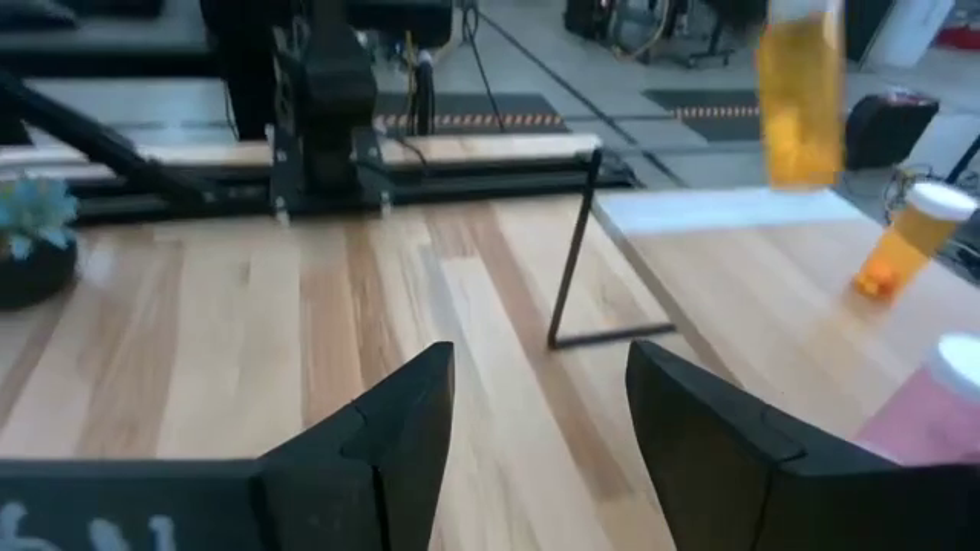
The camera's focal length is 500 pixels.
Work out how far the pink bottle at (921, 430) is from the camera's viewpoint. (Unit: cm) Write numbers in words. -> Sixteen centimetres
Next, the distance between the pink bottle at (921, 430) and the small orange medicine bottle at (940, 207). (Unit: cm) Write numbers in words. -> Fourteen centimetres
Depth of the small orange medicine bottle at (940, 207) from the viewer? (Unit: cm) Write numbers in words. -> Twenty-three centimetres
